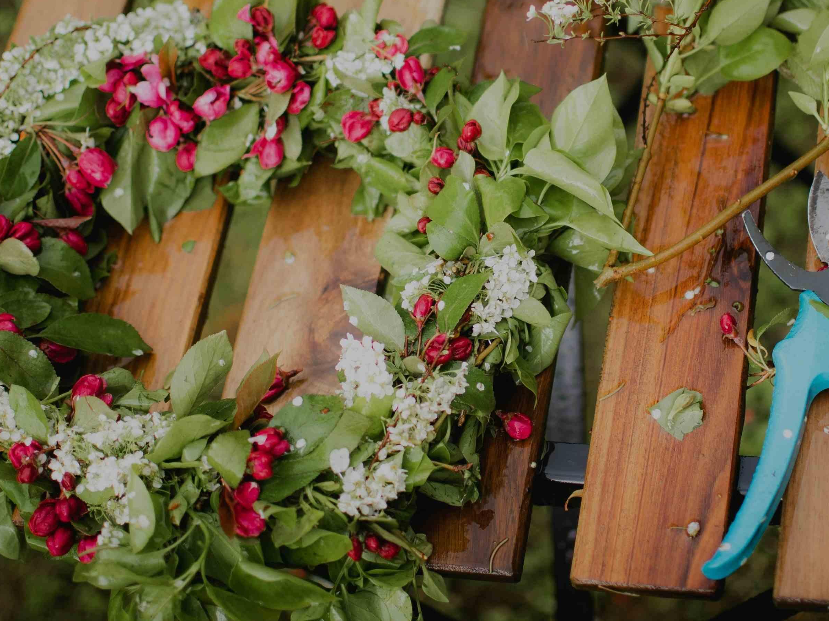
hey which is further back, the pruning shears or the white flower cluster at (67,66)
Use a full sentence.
Of the pair the pruning shears and the white flower cluster at (67,66), the one farther out is the white flower cluster.
